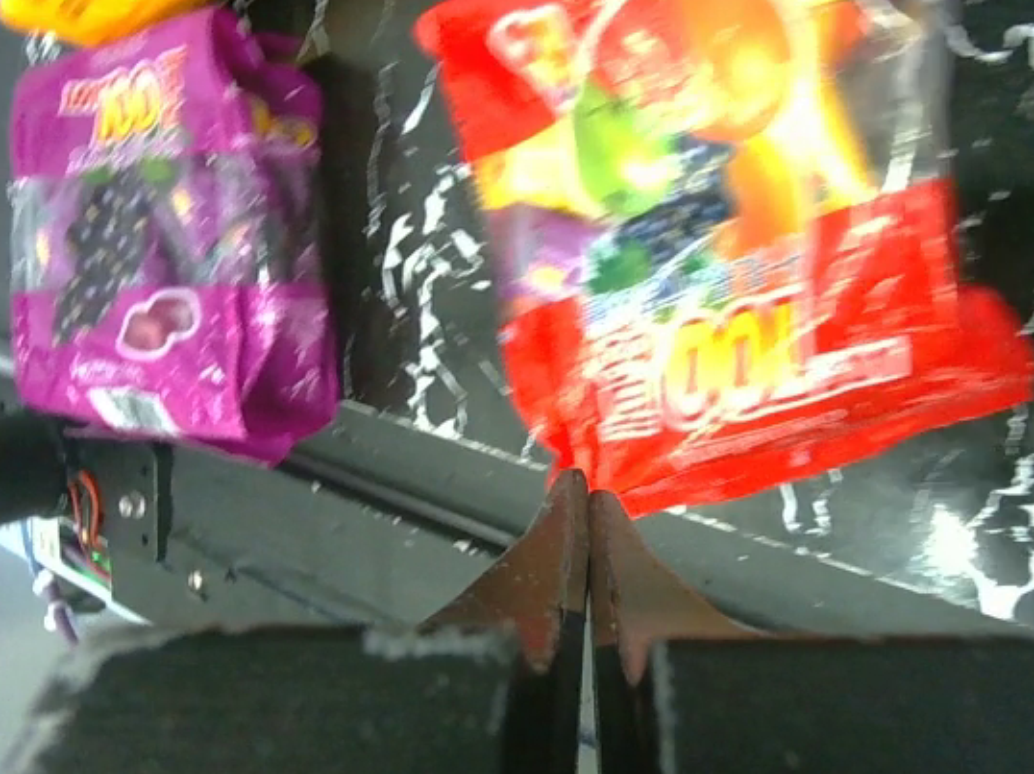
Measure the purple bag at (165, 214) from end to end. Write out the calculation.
Physical size: about 16.3 cm
Edges: (154, 25), (180, 441)
Apparent size = sqrt((180 - 154)^2 + (441 - 25)^2) = 417 px
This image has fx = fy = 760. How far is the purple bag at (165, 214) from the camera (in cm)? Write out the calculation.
Depth = focal length * physical size / apparent size = 760 * 16.3 / 417 = 29.7 cm
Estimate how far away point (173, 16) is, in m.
0.306
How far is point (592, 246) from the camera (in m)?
0.195
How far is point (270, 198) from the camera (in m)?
0.285
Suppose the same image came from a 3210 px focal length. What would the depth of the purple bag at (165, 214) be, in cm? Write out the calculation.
Depth = focal length * physical size / apparent size = 3210 * 16.3 / 417 = 125.5 cm
